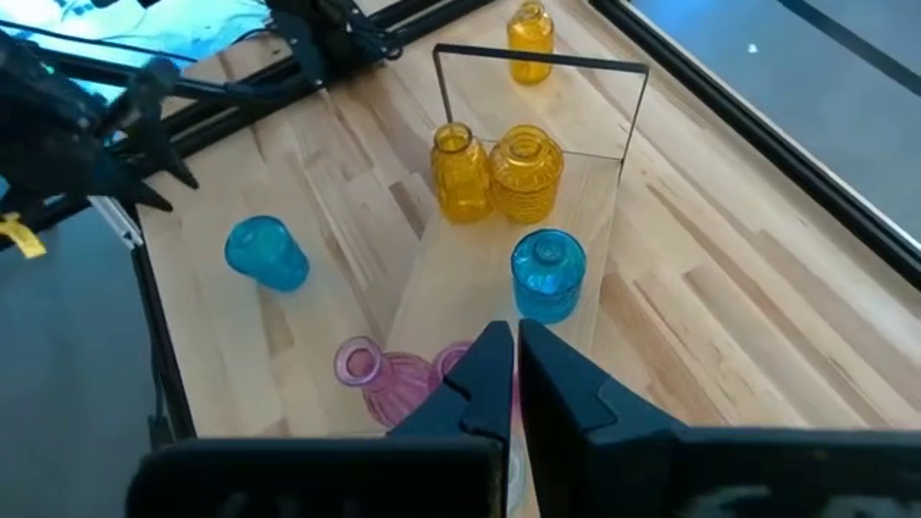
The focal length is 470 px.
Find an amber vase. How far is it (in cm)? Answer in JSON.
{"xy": [525, 156], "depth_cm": 43.1}
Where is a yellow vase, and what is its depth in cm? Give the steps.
Position in the image: (458, 153)
Endpoints: (434, 176), (488, 168)
Span in the image = √((488 − 434)² + (176 − 168)²) = 55 px
Actual span ≈ 5.4 cm
Distance from the camera = focal length × actual span / span in the image = 470 × 5.4 / 55 = 46.1 cm
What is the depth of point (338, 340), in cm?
52.8
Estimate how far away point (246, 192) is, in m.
0.637
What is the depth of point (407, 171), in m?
0.616
